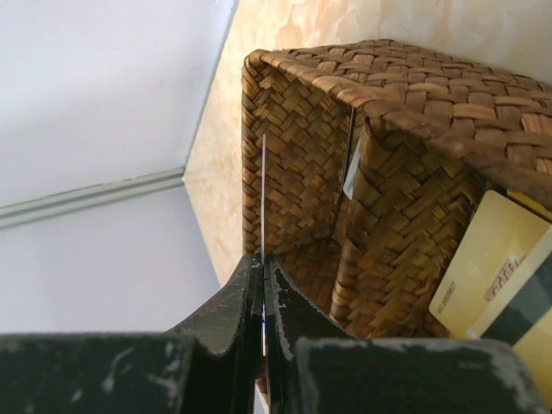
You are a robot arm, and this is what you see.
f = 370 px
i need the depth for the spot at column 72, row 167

0.565 m.

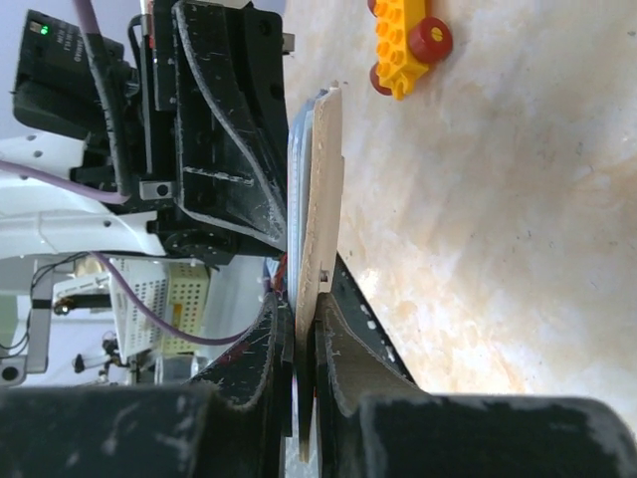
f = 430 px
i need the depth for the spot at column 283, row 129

0.197 m.

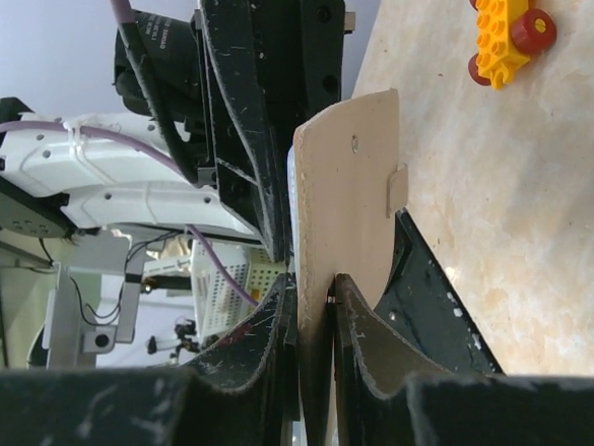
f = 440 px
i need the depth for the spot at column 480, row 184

0.338 m.

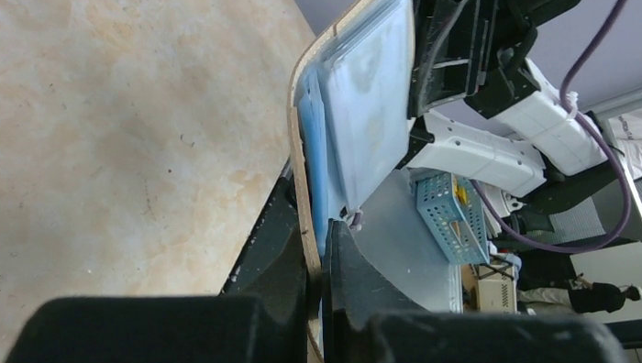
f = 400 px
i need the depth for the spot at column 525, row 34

0.334 m.

